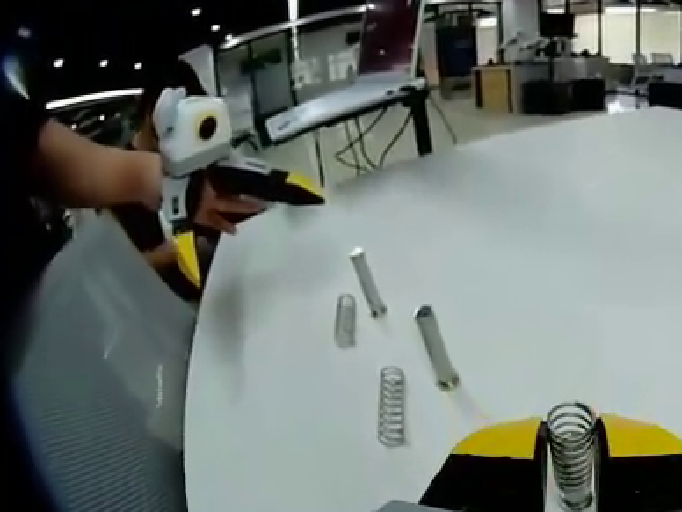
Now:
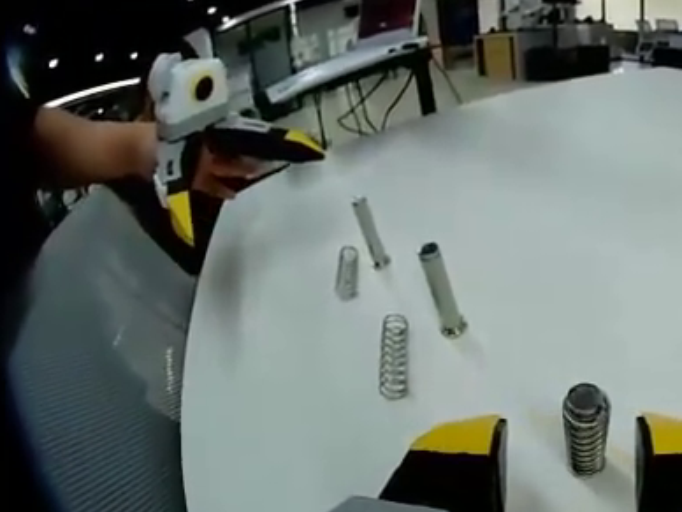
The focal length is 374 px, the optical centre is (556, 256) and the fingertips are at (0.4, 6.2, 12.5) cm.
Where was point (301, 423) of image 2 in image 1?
[303, 463]
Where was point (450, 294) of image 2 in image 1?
[445, 352]
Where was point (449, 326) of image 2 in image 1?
[443, 379]
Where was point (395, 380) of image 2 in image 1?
[393, 429]
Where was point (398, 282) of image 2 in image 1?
[394, 332]
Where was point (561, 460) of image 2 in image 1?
[552, 495]
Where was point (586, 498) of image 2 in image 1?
out of view
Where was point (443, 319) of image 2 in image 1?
[438, 373]
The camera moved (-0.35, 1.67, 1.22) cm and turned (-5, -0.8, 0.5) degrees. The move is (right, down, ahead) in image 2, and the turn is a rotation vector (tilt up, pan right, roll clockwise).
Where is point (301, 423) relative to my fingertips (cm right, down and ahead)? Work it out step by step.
In image 1: (303, 463)
Lens distortion: too large to triangulate
Estimated depth ~ 15.6 cm
Right of the camera ~ -14.1 cm
Down from the camera ~ 9.2 cm
From the fingertips = (right, down, depth) - fingertips = (-14.1, 9.2, 15.6) - (0.4, 6.2, 12.5) = (-14.5, 3.0, 3.1) cm
If I closed now, would that point be between the fingertips? no
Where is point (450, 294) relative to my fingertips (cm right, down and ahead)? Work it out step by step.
In image 1: (445, 352)
Lens distortion: too large to triangulate
Estimated depth ~ 19.9 cm
Right of the camera ~ -5.8 cm
Down from the camera ~ 2.1 cm
From the fingertips = (right, down, depth) - fingertips = (-5.8, 2.1, 19.9) - (0.4, 6.2, 12.5) = (-6.2, -4.1, 7.4) cm
If I closed now, would that point be between the fingertips? no
